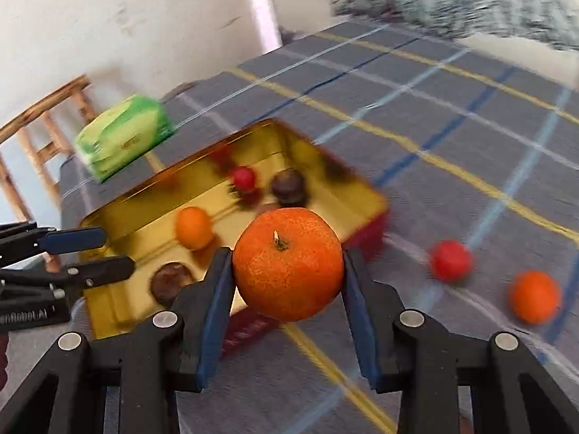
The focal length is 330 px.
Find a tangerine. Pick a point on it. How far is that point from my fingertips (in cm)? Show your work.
Where the fingertips would meet: pixel (290, 262), depth ≈ 12.9 cm
Tangerine: pixel (288, 257), depth ≈ 10.3 cm
Ahead = object depth − fingertip depth = 10.3 − 12.9 = -2.6 cm
Right of the fingertips ≈ -0.1 cm
Down from the fingertips ≈ -0.9 cm
Distance = √(ahead² + right² + down²) = √((-2.6)² + (-0.1)² + (-0.9)²) = 2.8 cm
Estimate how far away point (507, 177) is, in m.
0.279
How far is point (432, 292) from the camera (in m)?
0.215
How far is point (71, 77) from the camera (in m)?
0.843
